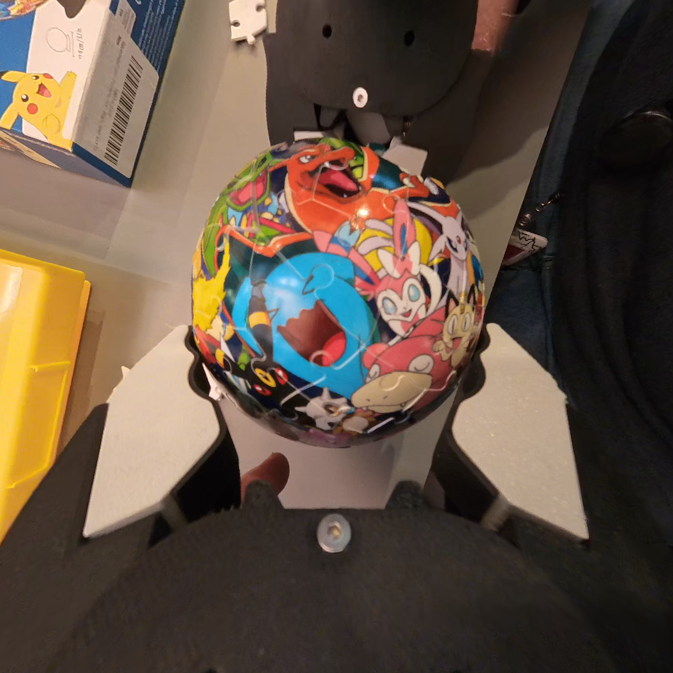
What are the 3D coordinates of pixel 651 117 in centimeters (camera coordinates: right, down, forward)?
(16.3, -11.4, 14.7)

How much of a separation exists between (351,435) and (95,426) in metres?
0.07

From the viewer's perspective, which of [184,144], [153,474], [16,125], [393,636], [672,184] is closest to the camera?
[393,636]

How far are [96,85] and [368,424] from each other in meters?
0.25

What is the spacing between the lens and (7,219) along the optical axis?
217 mm

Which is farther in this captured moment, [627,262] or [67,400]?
[67,400]

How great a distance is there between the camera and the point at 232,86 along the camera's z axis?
20.7 centimetres

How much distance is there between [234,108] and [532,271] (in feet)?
0.92

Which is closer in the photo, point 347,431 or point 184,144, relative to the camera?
point 347,431

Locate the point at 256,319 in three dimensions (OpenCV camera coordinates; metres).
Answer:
(-0.023, -0.005, 0.079)

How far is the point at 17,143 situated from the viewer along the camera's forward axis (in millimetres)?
184

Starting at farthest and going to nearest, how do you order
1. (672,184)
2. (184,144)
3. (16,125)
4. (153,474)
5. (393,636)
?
(184,144), (16,125), (672,184), (153,474), (393,636)

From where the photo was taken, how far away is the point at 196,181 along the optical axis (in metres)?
0.21

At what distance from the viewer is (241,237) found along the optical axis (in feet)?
0.26

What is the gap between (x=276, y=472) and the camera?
0.18 metres

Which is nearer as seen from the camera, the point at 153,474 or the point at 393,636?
the point at 393,636

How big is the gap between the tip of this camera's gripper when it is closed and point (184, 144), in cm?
18.6

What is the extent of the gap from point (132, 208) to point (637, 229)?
33.0 centimetres

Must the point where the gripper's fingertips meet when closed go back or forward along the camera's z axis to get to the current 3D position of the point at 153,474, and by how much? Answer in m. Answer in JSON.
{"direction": "back", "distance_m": 0.081}

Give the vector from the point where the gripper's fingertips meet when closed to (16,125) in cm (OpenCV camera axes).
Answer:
(-18.6, -11.2, 2.1)

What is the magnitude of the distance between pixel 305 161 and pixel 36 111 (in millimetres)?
201

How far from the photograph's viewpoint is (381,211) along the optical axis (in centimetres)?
7.8

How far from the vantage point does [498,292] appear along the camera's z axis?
0.26 metres

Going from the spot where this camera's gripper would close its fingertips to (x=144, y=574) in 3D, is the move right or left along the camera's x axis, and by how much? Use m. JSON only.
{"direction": "left", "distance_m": 0.030}

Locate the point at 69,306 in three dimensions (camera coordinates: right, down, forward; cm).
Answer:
(-17.4, -2.0, 18.4)

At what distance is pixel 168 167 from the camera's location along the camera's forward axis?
21.1 cm

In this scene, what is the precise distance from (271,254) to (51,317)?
187 millimetres
